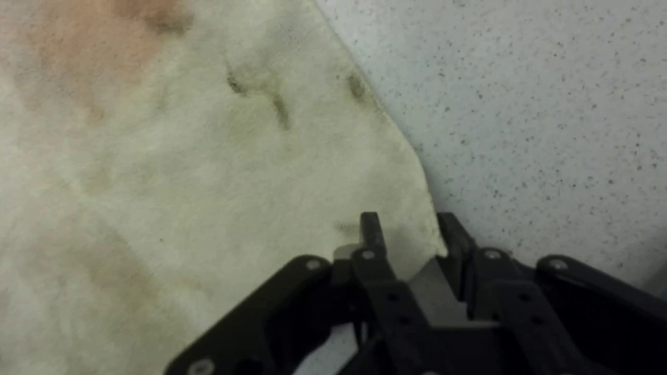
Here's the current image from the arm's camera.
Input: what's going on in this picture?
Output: a black gripper is at the corner of a stained, pale yellowish cloth lying on a speckled light grey surface.
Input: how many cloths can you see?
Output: there's just one cloth.
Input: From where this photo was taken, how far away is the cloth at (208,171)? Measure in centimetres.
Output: 19.5
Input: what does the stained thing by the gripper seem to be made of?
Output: some kind of soft fabric
